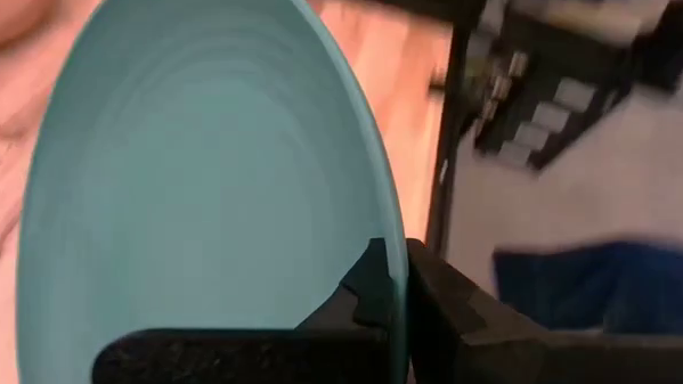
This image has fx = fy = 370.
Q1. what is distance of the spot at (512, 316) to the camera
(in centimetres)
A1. 6.2cm

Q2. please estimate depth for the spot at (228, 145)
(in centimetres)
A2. 14.5cm

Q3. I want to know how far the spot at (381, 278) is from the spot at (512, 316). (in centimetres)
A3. 2.6cm

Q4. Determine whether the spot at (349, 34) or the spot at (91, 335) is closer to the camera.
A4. the spot at (91, 335)

